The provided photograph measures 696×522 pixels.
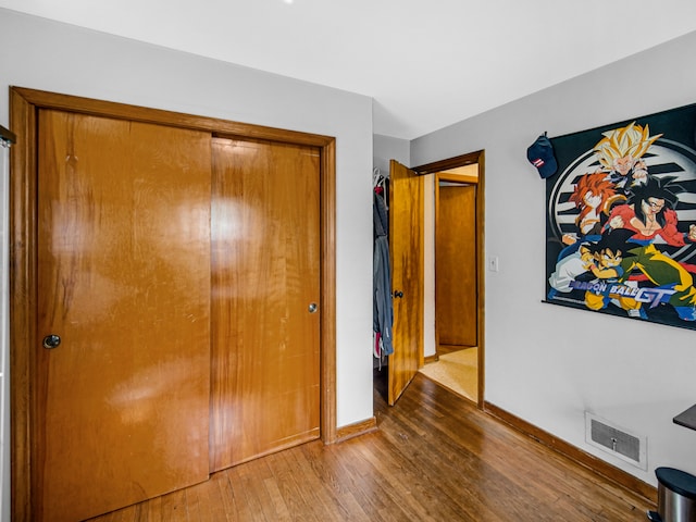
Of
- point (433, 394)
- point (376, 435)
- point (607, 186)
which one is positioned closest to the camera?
point (607, 186)

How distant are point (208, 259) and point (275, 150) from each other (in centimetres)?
79

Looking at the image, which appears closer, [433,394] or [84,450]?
[84,450]

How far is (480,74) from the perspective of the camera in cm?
210

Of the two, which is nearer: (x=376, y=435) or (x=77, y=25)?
(x=77, y=25)

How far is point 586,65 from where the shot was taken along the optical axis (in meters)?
1.98

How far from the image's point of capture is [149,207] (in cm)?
181

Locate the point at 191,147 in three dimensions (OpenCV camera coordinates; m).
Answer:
(-0.86, -0.62, 1.90)

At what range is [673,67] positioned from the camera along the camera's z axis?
1.72 m

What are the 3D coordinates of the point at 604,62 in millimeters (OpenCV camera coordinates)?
(1435, -1112, 1940)

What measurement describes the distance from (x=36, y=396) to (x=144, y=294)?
626mm

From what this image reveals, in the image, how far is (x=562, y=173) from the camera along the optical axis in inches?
85.9

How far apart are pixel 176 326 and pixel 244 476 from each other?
0.97 metres

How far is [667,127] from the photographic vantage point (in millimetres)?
1727

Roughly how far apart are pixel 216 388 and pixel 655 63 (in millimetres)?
2963

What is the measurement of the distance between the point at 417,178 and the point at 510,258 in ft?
3.80

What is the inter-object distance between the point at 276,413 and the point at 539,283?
196 centimetres

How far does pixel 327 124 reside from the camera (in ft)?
7.43

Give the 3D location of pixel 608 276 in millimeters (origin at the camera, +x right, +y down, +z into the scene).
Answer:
(1482, 90, 1970)

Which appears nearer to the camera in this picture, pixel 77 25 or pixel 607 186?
pixel 77 25

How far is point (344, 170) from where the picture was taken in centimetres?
232

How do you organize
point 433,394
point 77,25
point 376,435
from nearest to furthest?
point 77,25
point 376,435
point 433,394

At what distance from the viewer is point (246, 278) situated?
2107 mm
